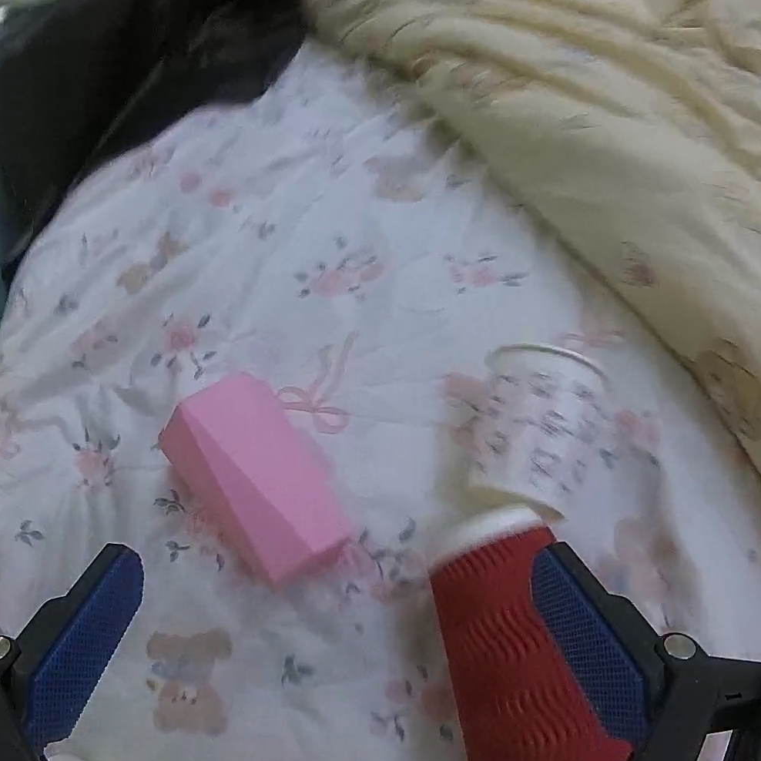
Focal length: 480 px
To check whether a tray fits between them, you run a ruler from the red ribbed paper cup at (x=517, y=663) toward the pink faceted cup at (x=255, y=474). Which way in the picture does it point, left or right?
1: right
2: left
2

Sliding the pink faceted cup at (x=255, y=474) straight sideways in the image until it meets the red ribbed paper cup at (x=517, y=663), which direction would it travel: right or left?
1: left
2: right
2

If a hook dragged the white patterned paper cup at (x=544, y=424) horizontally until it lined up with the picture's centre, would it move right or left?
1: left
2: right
1

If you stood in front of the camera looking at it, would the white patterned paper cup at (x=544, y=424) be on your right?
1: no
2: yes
1

